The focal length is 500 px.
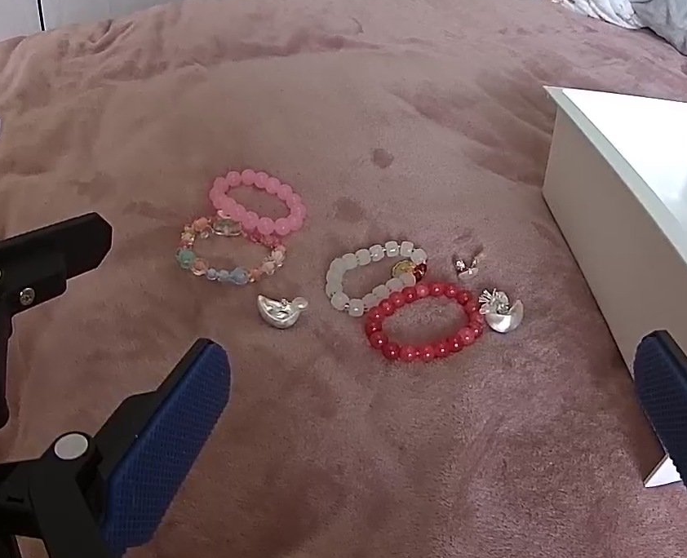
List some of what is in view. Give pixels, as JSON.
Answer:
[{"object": "pink bead bracelet", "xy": [257, 201]}, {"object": "white bead bracelet", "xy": [371, 276]}, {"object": "pastel charm bracelet", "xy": [231, 258]}, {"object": "red bead bracelet", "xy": [424, 323]}]

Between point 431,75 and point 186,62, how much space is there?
284 mm

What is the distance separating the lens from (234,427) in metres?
0.243

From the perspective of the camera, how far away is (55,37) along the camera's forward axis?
1.745 ft

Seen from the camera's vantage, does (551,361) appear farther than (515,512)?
Yes

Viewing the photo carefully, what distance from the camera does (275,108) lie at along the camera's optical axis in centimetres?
45.9

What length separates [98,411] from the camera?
240 mm

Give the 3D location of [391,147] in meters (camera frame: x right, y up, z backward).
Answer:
(0.041, 0.116, -0.431)

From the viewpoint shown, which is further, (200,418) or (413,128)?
(413,128)

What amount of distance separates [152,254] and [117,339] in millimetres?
73

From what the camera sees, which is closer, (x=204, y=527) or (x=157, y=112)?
(x=204, y=527)

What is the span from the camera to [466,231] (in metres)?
0.356

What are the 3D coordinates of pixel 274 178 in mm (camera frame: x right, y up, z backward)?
(-56, 78, -392)

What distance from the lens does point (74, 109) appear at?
1.434ft

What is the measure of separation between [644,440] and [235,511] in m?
0.206

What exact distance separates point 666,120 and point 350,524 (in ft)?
1.326

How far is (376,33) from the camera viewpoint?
1.985 feet

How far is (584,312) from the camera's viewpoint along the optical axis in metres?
0.299
